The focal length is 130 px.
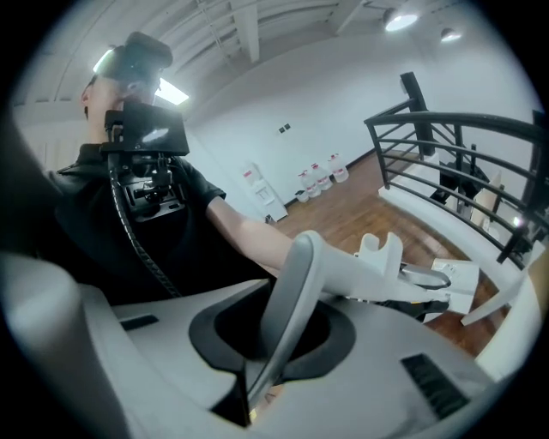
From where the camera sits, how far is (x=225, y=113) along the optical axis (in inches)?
71.81

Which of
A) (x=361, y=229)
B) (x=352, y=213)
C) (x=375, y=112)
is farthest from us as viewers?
(x=375, y=112)

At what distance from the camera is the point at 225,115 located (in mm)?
1838

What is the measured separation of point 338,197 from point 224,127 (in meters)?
2.30

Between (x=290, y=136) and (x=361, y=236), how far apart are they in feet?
6.52

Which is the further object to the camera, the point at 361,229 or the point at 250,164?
the point at 250,164

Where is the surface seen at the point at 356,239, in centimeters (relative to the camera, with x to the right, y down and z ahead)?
(87.7, 24.8, 125.1)

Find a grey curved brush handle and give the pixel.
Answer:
[292, 291]

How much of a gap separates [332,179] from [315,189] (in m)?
0.50

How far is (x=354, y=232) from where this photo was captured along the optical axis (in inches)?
52.20

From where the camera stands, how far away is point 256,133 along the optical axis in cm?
205.0

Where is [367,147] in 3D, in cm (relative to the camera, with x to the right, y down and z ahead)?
(196.0, -145.6, 220.7)

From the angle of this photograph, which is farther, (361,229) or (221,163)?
(221,163)

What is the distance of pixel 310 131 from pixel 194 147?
6.860ft

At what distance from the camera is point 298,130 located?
207.0 centimetres

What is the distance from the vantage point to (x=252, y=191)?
7.570 feet

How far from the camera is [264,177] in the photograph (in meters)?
2.44

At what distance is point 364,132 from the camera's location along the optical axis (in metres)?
2.06
